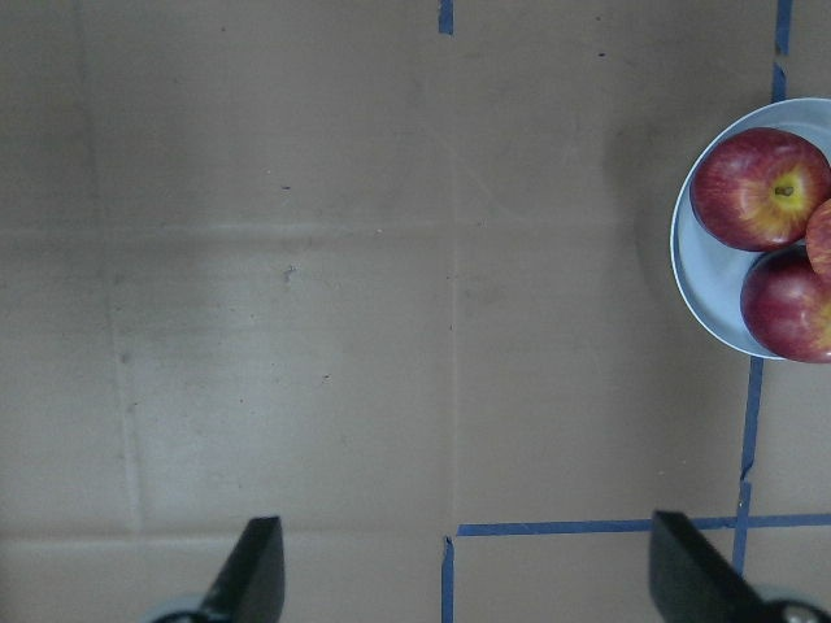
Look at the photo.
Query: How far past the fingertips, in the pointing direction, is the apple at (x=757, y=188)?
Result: about 22.0 centimetres
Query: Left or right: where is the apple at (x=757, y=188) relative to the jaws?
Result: right
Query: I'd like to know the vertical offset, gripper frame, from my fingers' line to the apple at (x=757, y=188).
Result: 11.2 centimetres up
